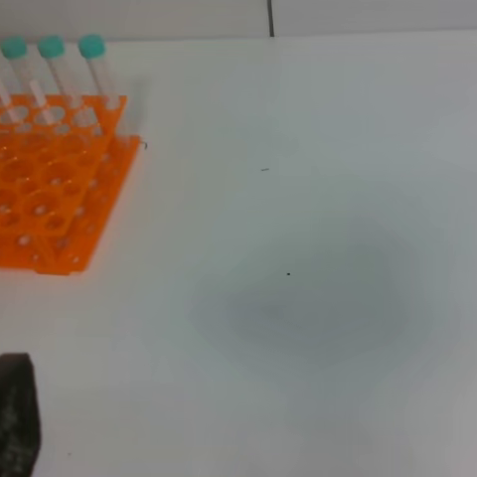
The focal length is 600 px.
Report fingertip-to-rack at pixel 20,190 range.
approx. 43.1 cm
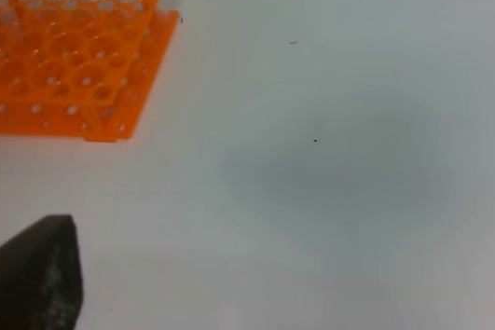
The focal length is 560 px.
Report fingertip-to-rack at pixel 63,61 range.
approx. 42.8 cm
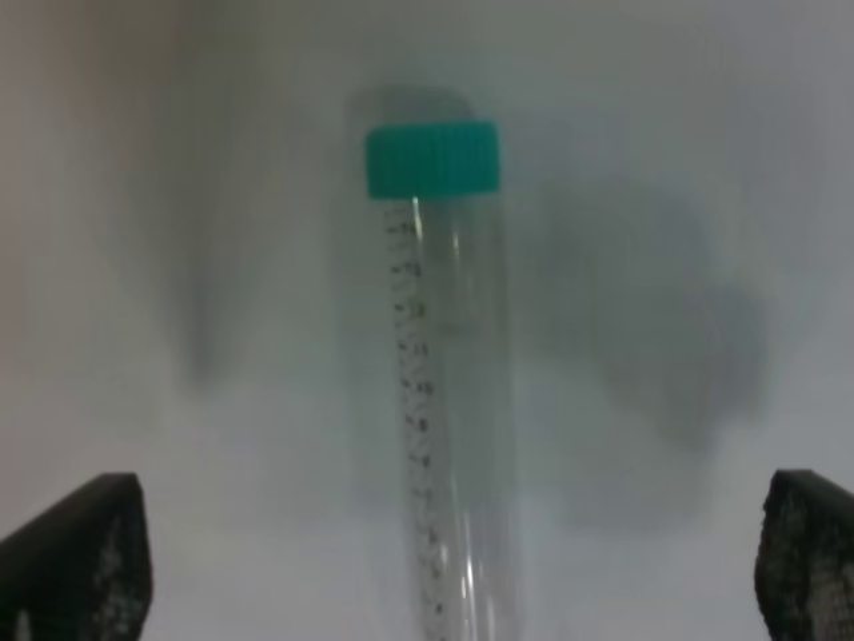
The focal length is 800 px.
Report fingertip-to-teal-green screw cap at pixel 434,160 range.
approx. 6.4 cm
